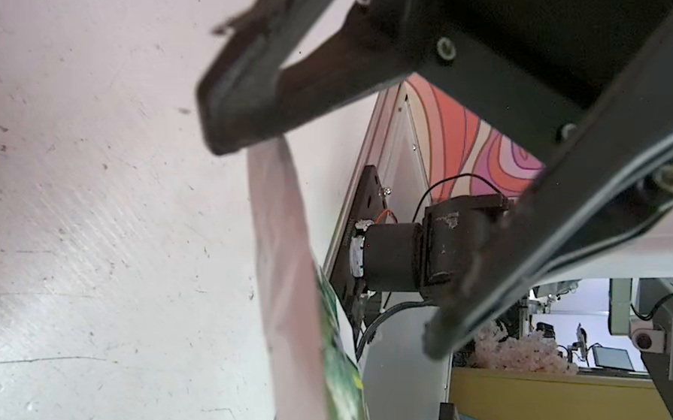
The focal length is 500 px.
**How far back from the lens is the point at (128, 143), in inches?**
Approx. 9.3 inches

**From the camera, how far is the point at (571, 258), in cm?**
Approx. 10.7 centimetres

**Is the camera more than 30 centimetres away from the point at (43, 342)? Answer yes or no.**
No

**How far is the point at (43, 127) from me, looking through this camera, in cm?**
Approx. 19.7 centimetres

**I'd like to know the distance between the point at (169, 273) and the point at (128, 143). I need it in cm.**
Approx. 6.3 centimetres

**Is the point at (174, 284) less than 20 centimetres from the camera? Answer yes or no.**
No

